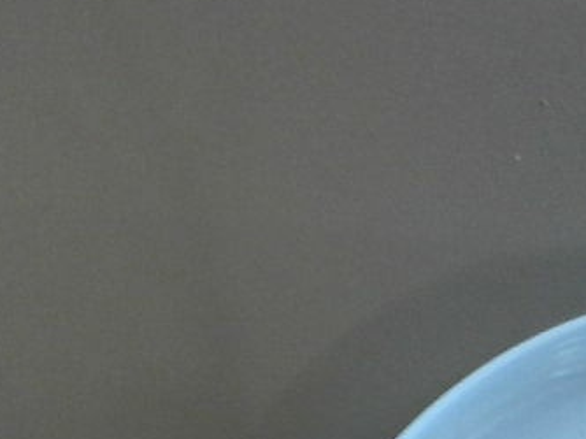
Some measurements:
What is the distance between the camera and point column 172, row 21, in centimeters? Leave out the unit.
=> 17.7
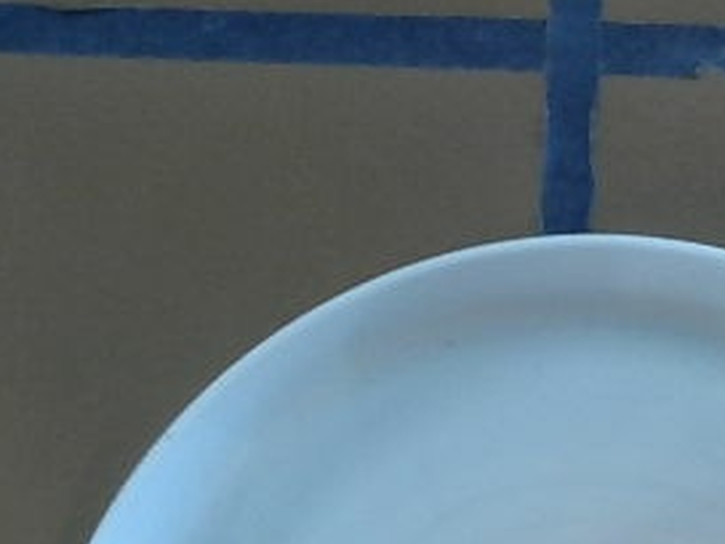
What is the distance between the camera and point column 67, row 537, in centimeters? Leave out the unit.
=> 23.7
